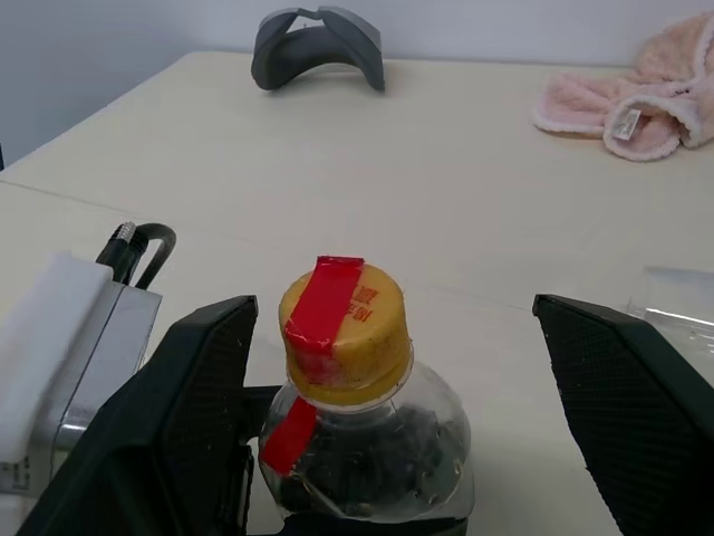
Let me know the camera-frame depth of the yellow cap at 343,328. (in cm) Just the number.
8.6

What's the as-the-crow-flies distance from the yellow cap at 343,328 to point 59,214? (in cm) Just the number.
47.1

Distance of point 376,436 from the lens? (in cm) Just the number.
11.0

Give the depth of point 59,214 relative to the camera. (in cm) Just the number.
44.6

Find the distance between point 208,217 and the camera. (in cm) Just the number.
41.0

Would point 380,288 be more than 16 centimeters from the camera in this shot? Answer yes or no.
No.

